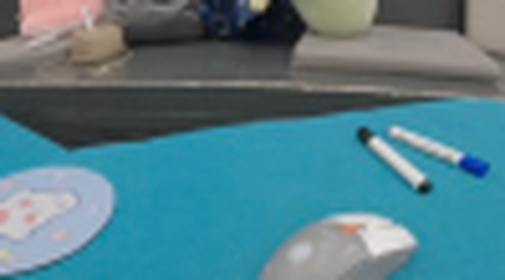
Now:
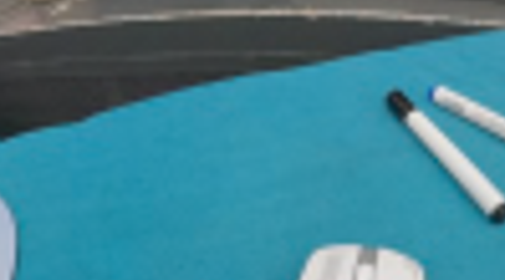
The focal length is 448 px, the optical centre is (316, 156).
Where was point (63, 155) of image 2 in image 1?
[135, 155]
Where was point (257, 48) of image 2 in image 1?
[265, 112]
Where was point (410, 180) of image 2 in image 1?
[369, 173]
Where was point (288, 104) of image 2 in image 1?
[291, 136]
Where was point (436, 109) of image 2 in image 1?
[391, 141]
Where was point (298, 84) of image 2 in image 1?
[297, 126]
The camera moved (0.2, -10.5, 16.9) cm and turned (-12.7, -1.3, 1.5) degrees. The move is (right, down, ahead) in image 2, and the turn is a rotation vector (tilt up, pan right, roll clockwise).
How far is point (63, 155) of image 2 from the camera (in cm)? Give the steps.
Match in image 1: (135, 155)
Lens distortion: too large to triangulate
Estimated depth ≈ 32.6 cm
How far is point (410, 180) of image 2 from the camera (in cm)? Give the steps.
Match in image 1: (369, 173)
Lens distortion: small
Without the rotation = (369, 173) rotated by (12.7, 1.3, -1.5) degrees = (379, 71)
Parallax in y = 71 − 180 = -109 px
Pixels from centre = 71 − 156 = -85 px
Depth = (focal length × move down − pixels from centre × move ahead) / parallax = (448 × (-10.5) − (-85) × 16.9) / (-109) = (-4704 − (-1436.5)) / (-109) = -3267.5 / (-109) = 30.0 cm
